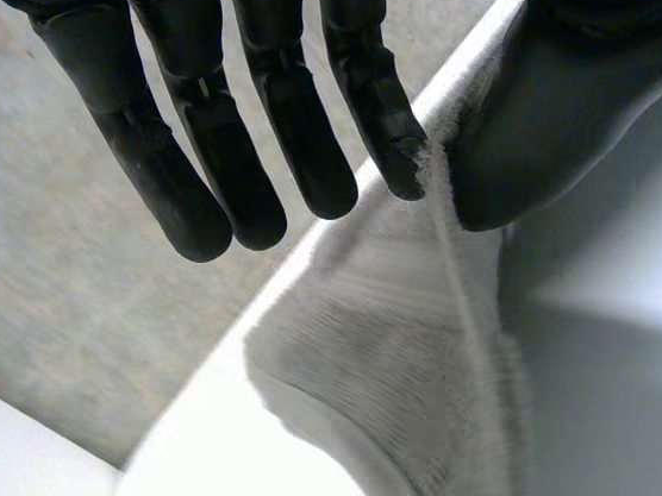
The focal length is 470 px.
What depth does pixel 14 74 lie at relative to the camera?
0.519 metres

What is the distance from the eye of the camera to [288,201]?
2.017 feet

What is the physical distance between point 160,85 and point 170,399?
38.6 centimetres

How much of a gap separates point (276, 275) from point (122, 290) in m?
0.188

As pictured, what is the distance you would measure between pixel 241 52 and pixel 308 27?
0.098 metres

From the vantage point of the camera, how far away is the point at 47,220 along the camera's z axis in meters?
0.535

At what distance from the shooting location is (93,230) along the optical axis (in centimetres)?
54.9

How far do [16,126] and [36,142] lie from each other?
1.00 inches

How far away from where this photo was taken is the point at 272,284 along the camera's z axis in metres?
0.589

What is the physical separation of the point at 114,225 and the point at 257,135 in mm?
207

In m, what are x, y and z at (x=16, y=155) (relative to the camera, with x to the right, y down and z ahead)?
(-0.354, -0.105, 0.523)

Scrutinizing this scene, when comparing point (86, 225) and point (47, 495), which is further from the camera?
point (86, 225)

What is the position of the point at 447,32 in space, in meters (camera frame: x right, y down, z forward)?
(0.167, -0.310, 0.670)

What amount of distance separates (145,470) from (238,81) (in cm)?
46.0

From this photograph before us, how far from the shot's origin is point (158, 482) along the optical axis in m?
0.421

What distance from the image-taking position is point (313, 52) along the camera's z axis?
2.022 feet

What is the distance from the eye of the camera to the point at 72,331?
0.547 meters

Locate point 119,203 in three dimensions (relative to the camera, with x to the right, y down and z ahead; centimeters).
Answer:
(-25.2, -5.3, 55.6)

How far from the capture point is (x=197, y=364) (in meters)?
0.588

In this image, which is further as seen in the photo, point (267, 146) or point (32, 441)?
point (267, 146)

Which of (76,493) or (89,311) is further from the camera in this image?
(89,311)
